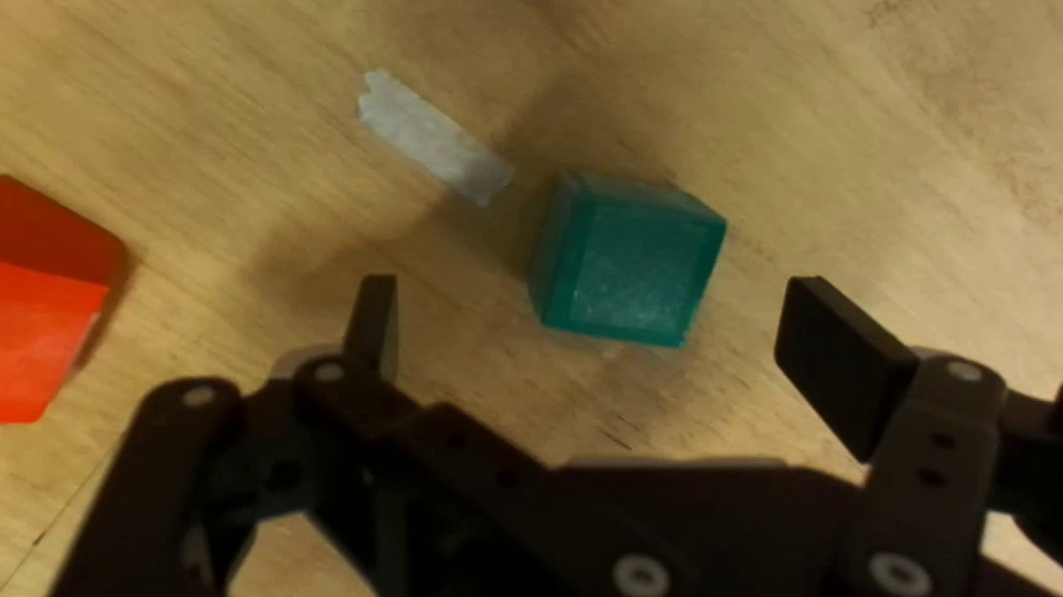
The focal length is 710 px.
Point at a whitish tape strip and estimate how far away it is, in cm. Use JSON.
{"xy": [411, 124], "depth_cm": 16.4}
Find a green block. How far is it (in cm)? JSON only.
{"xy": [631, 239], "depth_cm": 14.7}
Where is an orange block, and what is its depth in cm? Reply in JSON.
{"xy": [18, 284], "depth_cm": 13.9}
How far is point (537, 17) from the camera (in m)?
0.158
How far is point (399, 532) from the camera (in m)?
0.098
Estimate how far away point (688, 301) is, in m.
0.152
